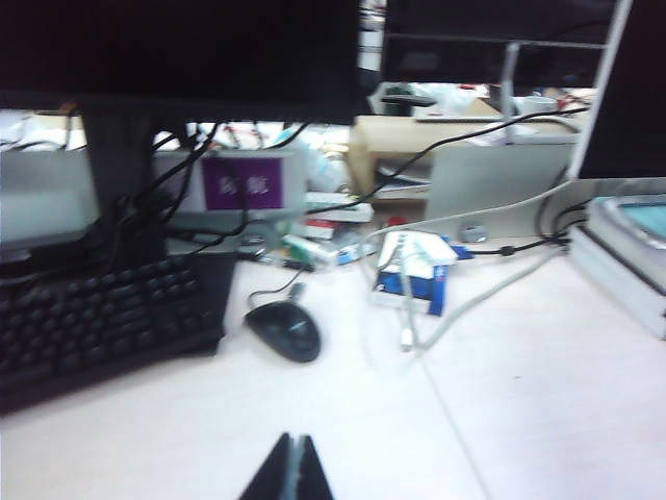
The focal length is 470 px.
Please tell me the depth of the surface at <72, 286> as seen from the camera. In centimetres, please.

54.3 centimetres

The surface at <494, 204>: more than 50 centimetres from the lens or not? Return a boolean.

True

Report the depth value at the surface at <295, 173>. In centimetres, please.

67.7 centimetres

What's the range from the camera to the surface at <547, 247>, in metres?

0.788 metres

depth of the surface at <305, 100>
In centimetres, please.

46.1 centimetres

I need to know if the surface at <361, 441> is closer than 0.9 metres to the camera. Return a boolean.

True

